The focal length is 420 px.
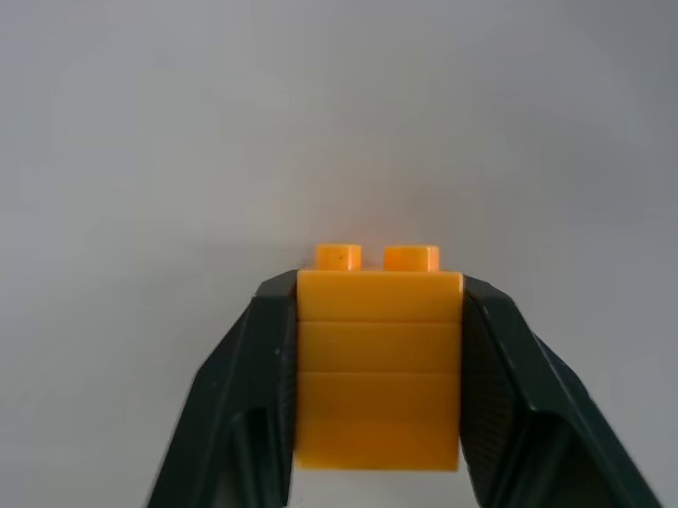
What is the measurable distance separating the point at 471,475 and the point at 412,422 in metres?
0.013

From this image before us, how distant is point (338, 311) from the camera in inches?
3.07

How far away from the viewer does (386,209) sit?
3.89 inches

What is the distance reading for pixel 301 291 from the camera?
79mm

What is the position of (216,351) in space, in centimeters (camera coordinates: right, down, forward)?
(-1.9, 1.5, 6.6)

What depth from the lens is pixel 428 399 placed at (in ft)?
0.253

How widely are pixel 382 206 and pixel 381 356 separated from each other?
0.037 m

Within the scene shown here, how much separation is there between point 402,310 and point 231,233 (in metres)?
0.049

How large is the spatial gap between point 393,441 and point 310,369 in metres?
0.020

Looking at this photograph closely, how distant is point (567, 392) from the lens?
0.061 metres

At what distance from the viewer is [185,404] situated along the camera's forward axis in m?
0.060

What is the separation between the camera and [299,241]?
0.322ft

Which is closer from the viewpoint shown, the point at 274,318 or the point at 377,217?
the point at 274,318

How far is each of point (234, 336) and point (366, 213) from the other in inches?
1.77

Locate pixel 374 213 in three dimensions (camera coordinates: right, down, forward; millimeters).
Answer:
(8, -10, 98)

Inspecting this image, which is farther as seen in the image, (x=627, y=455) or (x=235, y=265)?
(x=235, y=265)

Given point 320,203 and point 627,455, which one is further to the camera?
point 320,203

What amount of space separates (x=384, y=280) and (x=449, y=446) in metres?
0.033

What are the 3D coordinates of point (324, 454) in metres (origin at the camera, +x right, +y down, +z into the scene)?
(-0.003, 0.037, 0.077)

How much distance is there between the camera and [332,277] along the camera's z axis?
0.078m

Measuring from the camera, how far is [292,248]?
98 mm
